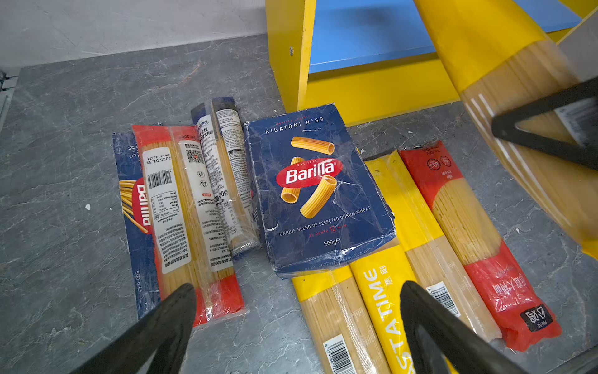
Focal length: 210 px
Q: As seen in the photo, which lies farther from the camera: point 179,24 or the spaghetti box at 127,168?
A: point 179,24
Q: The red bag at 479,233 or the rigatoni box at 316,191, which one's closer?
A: the rigatoni box
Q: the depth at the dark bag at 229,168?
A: 0.319 meters
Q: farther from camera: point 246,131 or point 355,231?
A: point 246,131
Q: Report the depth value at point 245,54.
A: 0.478 meters
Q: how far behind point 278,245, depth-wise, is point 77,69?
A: 0.206 meters
